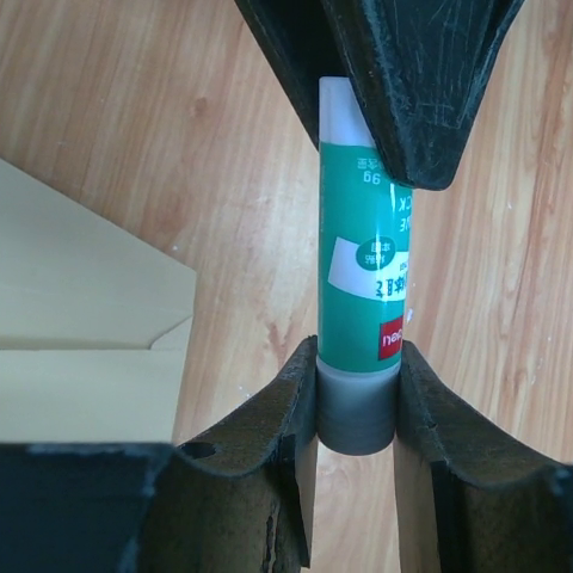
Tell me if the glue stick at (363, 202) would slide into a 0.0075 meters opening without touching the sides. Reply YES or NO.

NO

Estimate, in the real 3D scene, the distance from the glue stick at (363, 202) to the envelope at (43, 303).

Just about 0.164 meters.

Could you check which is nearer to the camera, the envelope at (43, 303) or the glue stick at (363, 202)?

The glue stick is closest.

